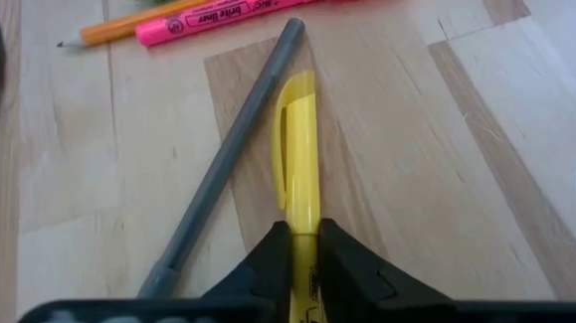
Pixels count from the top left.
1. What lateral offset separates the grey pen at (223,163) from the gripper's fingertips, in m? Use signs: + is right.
-0.028
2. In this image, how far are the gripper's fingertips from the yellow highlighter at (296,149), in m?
0.031
